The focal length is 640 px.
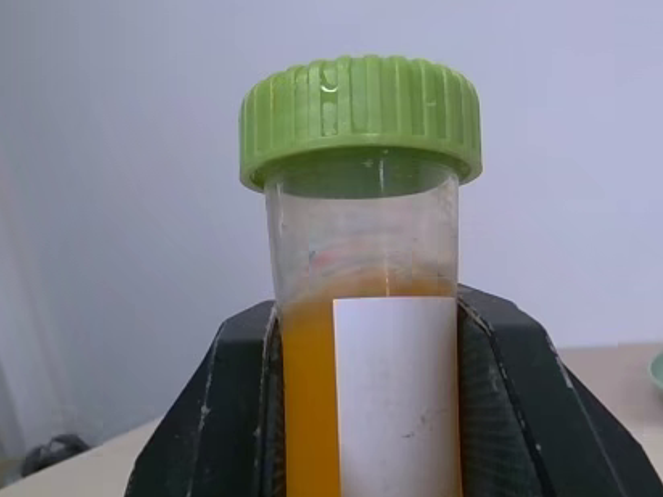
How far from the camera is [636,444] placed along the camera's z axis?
0.064 metres

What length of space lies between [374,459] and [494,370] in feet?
0.059

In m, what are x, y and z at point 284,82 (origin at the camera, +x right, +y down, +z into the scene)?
(-0.006, -0.020, 0.079)

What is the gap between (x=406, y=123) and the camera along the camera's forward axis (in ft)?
0.249

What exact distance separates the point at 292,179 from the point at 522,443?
0.041 metres

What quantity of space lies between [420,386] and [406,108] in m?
0.034

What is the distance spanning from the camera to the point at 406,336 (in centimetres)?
7.7

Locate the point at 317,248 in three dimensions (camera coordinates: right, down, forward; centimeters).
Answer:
(-0.2, 0.0, 8.0)

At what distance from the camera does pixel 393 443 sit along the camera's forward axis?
0.076 meters

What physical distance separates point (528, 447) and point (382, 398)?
0.019 meters

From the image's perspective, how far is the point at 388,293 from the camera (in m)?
0.078

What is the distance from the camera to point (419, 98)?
0.077 metres

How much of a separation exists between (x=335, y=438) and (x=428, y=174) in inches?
1.37

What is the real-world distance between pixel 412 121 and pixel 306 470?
0.045 m

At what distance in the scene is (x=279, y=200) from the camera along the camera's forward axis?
0.274 ft

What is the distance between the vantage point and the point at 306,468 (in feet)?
0.260

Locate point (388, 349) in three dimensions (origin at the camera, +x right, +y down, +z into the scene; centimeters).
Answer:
(0.7, 1.2, 7.7)

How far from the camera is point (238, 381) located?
70mm
